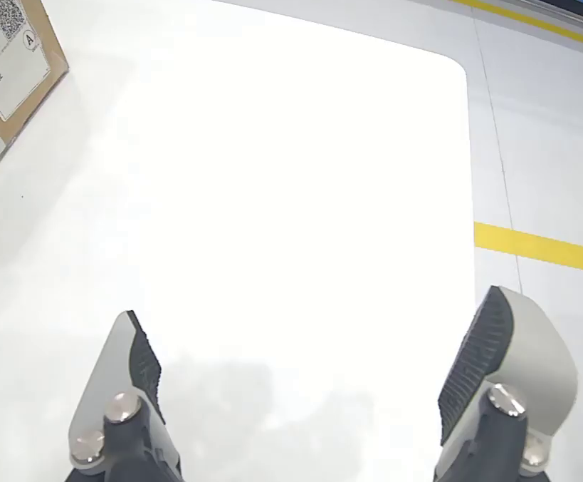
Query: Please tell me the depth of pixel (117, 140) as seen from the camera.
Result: Its depth is about 316 mm.
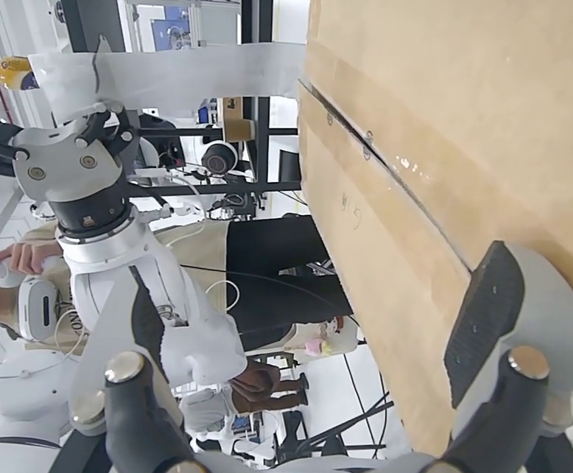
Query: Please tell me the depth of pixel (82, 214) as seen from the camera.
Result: Its depth is about 320 mm.
